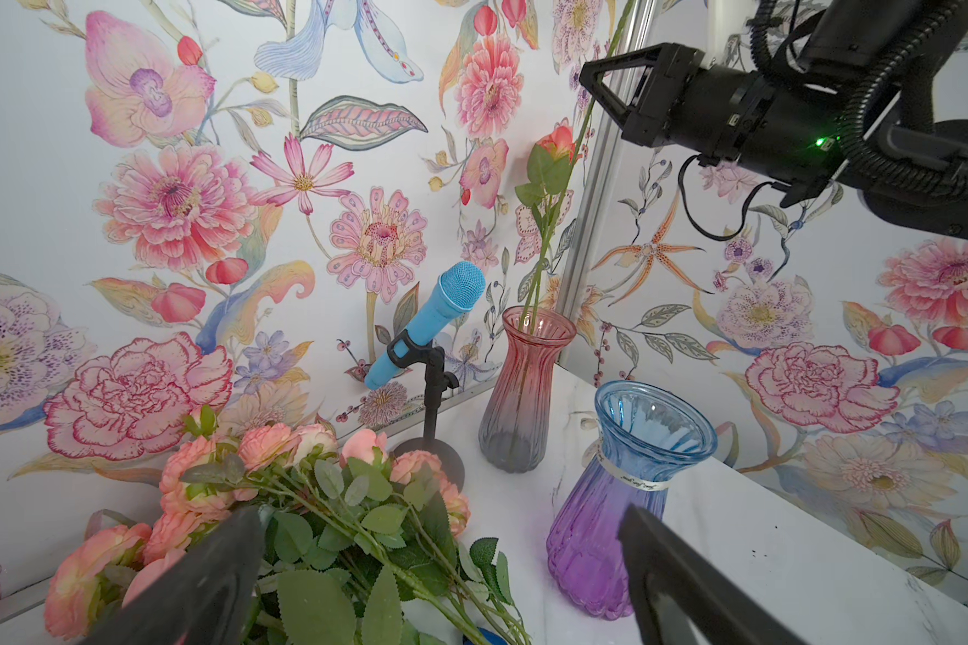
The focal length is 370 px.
Query: Under 18 inches from my fingertips to the blue microphone? True or false?
Result: True
